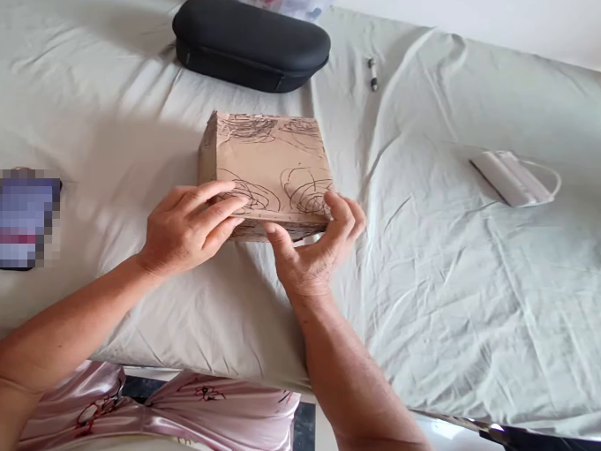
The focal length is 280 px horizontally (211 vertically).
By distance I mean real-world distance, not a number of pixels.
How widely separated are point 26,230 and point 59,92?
32.9 cm

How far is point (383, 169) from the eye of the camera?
1.956 ft

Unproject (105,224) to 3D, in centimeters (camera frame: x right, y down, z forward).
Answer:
(-24.3, -0.2, 30.3)

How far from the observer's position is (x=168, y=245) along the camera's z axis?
243 millimetres

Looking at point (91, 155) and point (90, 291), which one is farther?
point (91, 155)

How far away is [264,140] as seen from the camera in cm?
35.4

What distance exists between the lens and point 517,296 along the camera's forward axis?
1.952ft

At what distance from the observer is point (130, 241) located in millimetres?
312

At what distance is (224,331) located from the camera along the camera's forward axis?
328 mm

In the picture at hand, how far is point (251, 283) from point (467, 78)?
0.908 metres

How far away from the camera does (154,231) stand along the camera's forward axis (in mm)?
252

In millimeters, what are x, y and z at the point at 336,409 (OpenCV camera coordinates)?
(33, 249, 325)

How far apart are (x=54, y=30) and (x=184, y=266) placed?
2.209ft

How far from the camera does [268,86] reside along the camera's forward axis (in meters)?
0.534

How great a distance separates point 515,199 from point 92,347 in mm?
759

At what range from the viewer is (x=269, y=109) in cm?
55.2

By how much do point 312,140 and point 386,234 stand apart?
9.35 inches

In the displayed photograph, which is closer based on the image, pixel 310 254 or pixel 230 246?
pixel 310 254

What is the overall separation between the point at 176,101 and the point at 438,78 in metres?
0.670

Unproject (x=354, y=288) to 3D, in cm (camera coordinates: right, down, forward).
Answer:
(6.7, 11.5, 44.8)

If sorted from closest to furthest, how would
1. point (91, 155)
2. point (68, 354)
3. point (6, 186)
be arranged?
1. point (68, 354)
2. point (6, 186)
3. point (91, 155)

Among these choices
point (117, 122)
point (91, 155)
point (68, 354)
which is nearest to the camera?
point (68, 354)

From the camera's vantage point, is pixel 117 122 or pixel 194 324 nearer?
pixel 194 324
